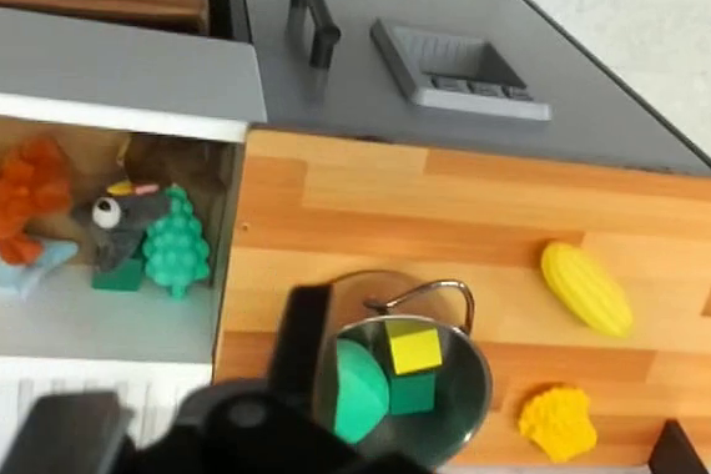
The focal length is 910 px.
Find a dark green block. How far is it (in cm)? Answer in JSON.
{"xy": [413, 393], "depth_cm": 62.5}
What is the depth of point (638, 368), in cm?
66.0
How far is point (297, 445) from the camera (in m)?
0.104
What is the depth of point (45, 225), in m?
0.611
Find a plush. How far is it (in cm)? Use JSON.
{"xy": [359, 392], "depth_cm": 59.6}
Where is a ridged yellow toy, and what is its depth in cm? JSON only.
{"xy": [588, 287], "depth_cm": 56.5}
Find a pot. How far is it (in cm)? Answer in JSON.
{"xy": [463, 399], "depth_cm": 62.2}
